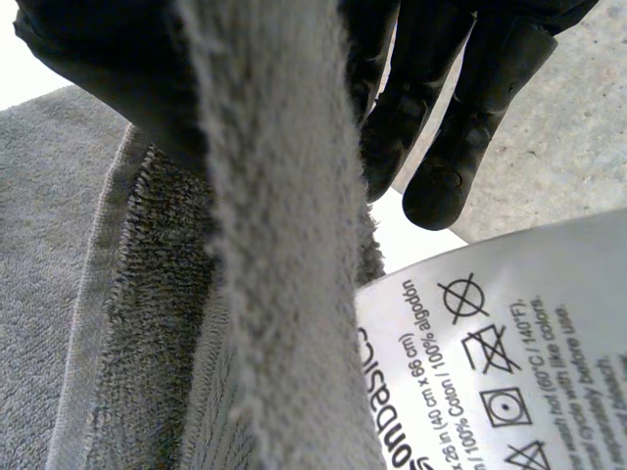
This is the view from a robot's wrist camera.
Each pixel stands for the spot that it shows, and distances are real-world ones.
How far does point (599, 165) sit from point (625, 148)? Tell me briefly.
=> I'd say 0.033 metres.
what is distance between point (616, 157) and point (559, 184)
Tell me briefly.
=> Roughly 0.070 metres.
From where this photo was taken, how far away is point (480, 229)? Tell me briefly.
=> It's 0.618 metres away.
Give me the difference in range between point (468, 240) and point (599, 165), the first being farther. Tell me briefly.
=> It's 0.122 metres farther away.
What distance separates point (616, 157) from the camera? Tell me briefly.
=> 0.497 metres.
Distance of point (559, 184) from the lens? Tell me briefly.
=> Somewhere near 0.541 metres.
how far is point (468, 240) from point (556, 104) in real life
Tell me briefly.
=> They're about 0.231 metres apart.
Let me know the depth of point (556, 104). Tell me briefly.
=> Estimated at 0.529 metres.
